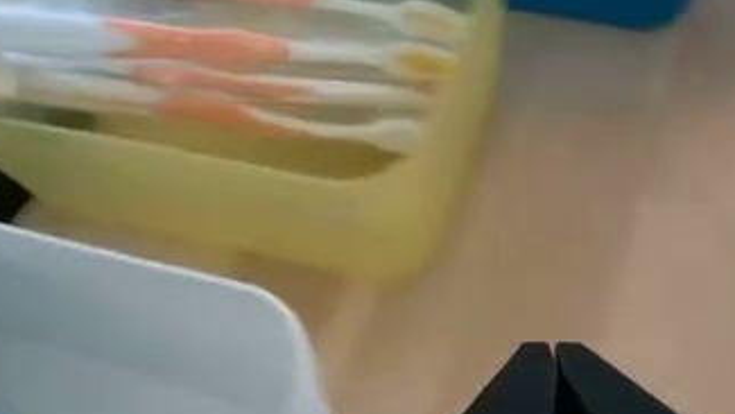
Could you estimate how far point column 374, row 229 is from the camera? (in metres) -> 0.230 metres
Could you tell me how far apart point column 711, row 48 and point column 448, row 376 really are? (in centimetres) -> 18.1 centimetres
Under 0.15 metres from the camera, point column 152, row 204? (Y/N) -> N
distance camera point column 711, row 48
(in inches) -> 11.6 inches
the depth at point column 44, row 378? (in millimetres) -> 259 millimetres
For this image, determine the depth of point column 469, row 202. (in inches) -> 10.8 inches
